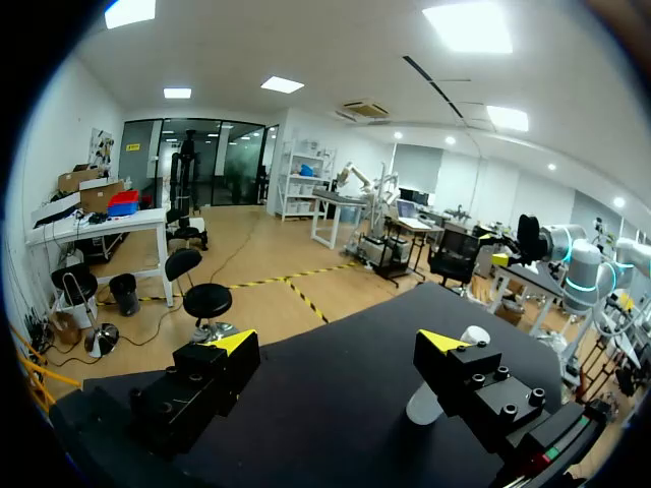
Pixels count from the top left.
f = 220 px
(1) Give me the depth of the surface at (326, 280). Tell me briefly.
Solution: It's roughly 217.2 centimeters from the lens.
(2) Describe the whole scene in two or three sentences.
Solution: A bright room with white walls and a light wood-look floor holds desks, chairs, shelves and robot arms. Yellow and black striped tape marks lines on the floor, and glass doors stand at the back. In the foreground, two black gripper jaws with yellow tips reach over a dark tabletop.
(3) The point at (426, 406) is how far from the camera? Tell me briefly.
Solution: That's 22.5 centimeters.
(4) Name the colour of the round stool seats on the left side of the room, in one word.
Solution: Black
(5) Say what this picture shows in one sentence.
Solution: A wide-angle view of a robotics workspace, with two black gripper jaws with yellow tips over a dark table and a white cylindrical object near the right jaw.
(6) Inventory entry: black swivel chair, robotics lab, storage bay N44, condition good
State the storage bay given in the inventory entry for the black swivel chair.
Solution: The storage bay is N44.
(7) What's the camera's distance to the surface at (424, 289)? Tell me briefly.
Solution: Around 69.3 centimeters.
